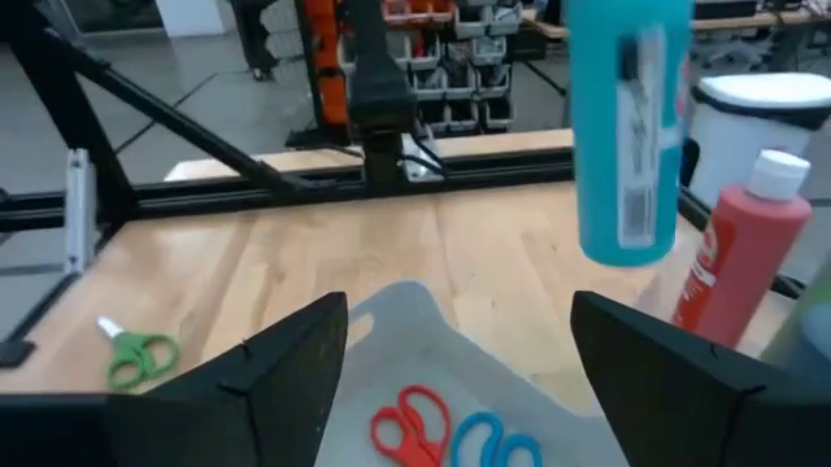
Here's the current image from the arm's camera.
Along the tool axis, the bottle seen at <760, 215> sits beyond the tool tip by 16 centimetres.
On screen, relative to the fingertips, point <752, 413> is lower.
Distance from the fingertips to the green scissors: 38 centimetres.
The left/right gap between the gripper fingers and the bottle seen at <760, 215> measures 21 centimetres to the right.
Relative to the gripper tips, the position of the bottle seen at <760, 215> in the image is higher.
